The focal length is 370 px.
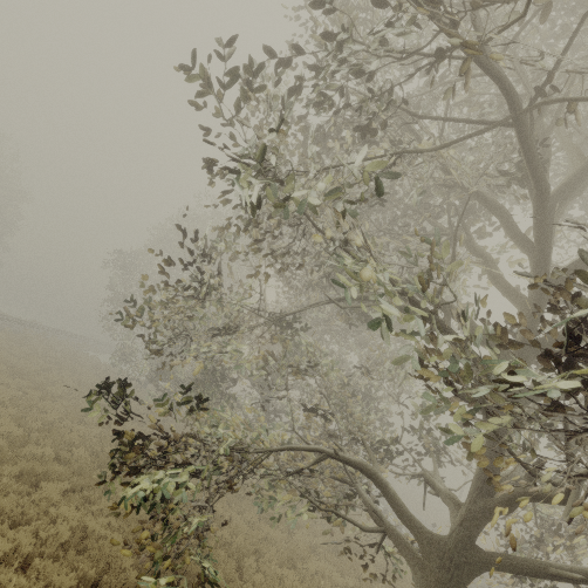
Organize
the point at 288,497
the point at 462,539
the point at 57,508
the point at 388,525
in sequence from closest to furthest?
the point at 462,539 → the point at 388,525 → the point at 288,497 → the point at 57,508

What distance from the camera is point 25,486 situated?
793 centimetres

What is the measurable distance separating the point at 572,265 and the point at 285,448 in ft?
18.2

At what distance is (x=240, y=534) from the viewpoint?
1007 centimetres

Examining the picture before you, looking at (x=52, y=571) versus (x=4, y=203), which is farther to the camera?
(x=4, y=203)

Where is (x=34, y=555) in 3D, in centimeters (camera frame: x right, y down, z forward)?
(-477, 481, 615)

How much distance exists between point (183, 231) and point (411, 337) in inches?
157

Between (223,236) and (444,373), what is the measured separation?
6.59 metres

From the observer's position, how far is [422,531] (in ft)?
19.0

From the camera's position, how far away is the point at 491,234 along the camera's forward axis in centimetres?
997

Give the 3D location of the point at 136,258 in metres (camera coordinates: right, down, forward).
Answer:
(-12.79, -2.79, 29.65)

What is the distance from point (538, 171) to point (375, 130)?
239 cm

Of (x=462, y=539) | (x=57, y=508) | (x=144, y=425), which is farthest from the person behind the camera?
(x=144, y=425)

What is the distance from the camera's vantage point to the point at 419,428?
9887 millimetres

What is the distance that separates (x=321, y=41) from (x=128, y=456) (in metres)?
7.54

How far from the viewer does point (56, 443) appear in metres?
10.9

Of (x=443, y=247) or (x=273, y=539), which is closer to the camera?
(x=443, y=247)

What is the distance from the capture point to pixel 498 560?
250 cm

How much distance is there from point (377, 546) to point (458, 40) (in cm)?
765

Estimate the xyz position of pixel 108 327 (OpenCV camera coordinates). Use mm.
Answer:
(-15602, 2862, 30112)

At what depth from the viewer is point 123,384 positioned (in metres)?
5.66

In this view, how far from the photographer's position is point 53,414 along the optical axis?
41.7 feet

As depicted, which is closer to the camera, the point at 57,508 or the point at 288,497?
the point at 288,497
